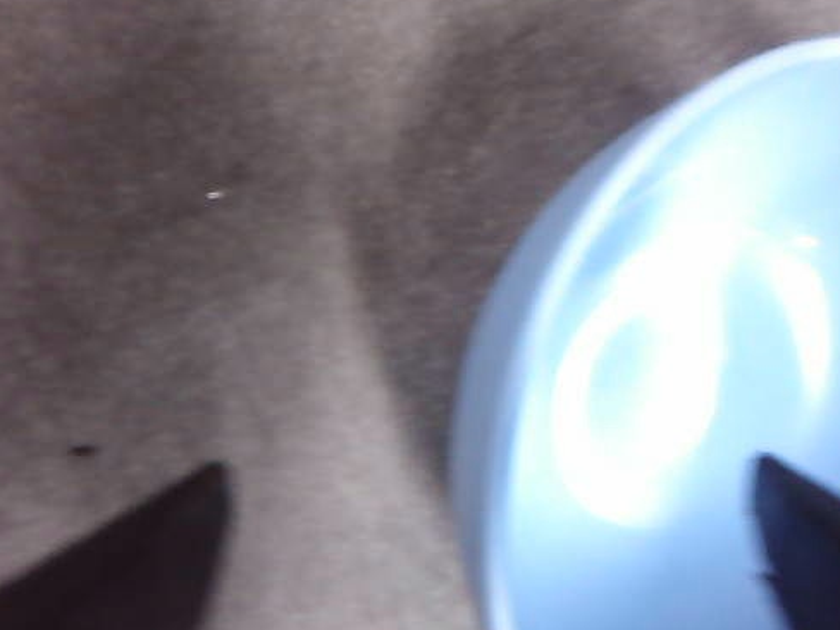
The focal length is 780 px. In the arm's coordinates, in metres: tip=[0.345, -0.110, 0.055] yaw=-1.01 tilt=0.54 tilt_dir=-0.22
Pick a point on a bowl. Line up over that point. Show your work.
Bowl: at (825, 259)
Going straight down, the gripper lands at: (432, 444)
Error right in the picture ≈ 0.084 m
Error up in the picture ≈ 0.037 m
Picture right, in the arm's axes = (cos(yaw), sin(yaw)) = (cos(-1.01), sin(-1.01)) = (0.532, -0.847)
Picture up, in the arm's axes = (-sin(yaw), cos(yaw)) = (0.847, 0.532)
Move = error right · picture right + error up · picture up = 0.084 · (0.532, -0.847) + 0.037 · (0.847, 0.532) = (0.076, -0.051) m
Goal = tip + move = (0.345, -0.110) + (0.076, -0.051) = (0.421, -0.161) m
Length of the move = √(0.076² + (-0.051)²) = 0.092 m
Lined up already (within 0.02 m)? 0.092 ≥ 0.02, so no
